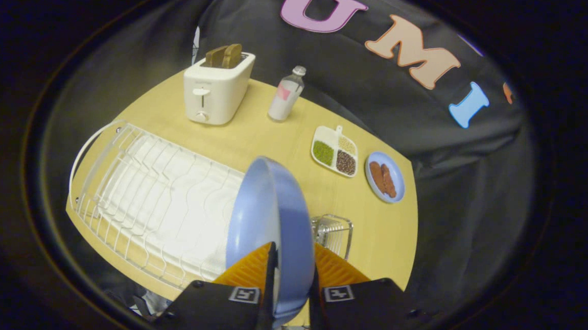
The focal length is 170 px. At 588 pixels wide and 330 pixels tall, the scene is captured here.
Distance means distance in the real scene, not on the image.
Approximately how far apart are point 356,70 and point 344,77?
0.237ft

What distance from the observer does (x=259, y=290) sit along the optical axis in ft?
0.188

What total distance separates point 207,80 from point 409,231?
79.9 centimetres

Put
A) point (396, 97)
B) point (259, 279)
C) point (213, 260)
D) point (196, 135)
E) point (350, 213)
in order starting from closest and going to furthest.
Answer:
1. point (259, 279)
2. point (213, 260)
3. point (196, 135)
4. point (350, 213)
5. point (396, 97)

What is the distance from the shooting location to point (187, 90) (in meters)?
0.260

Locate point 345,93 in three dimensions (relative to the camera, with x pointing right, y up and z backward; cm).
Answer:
(22.7, 37.6, -66.5)

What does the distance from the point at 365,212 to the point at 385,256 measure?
0.609 feet

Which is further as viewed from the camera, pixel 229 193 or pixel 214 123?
pixel 214 123

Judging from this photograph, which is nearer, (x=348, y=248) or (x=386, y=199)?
(x=348, y=248)

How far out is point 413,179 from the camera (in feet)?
2.103

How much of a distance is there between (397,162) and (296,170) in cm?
50.4

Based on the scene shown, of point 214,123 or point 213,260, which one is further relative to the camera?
point 214,123

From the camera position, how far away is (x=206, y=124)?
38.0 cm

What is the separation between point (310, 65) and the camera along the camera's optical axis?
1.947 feet

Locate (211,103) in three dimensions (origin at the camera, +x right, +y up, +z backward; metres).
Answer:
(-0.173, 0.154, -0.305)

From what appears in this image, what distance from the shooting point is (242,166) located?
36.5 cm

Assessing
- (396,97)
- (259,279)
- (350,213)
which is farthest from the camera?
(396,97)

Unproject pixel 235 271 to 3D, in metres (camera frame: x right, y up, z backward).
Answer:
(-0.037, -0.075, -0.079)

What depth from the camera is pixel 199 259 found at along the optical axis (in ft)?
0.744

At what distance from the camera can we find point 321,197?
403 mm

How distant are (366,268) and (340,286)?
41.4 centimetres

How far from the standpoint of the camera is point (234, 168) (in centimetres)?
35.3

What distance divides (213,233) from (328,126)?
498 mm
